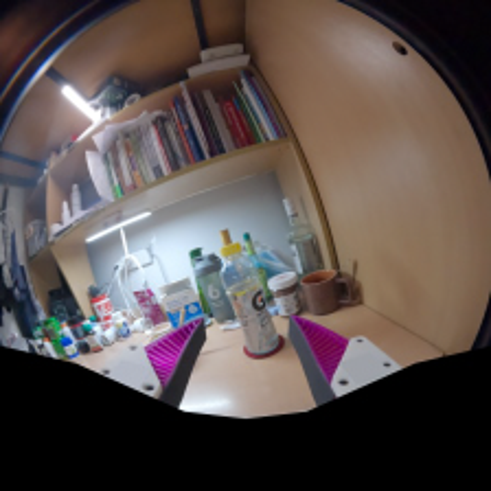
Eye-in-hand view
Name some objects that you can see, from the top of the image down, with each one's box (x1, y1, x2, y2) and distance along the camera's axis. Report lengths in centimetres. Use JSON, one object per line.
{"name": "book", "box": [243, 70, 287, 138], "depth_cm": 48.1}
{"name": "book", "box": [241, 77, 276, 140], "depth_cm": 49.3}
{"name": "book", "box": [180, 81, 210, 160], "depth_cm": 47.8}
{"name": "book", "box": [232, 83, 265, 142], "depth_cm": 52.6}
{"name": "book", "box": [202, 90, 235, 151], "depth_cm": 50.3}
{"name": "book", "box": [191, 94, 221, 158], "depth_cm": 49.9}
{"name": "book", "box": [173, 96, 204, 162], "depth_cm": 48.5}
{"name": "book", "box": [232, 96, 256, 145], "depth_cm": 53.5}
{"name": "book", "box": [224, 101, 250, 147], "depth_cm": 52.9}
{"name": "book", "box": [164, 112, 189, 169], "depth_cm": 52.4}
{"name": "book", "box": [116, 134, 136, 193], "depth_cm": 50.1}
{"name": "book", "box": [121, 136, 145, 189], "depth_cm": 50.1}
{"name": "clear glass bottle", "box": [283, 199, 324, 278], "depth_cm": 56.3}
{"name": "clear Gatorade bottle", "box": [221, 230, 283, 357], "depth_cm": 34.3}
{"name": "gray shaker bottle", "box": [195, 254, 235, 322], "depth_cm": 58.3}
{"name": "brown mug", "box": [300, 270, 353, 316], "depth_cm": 42.9}

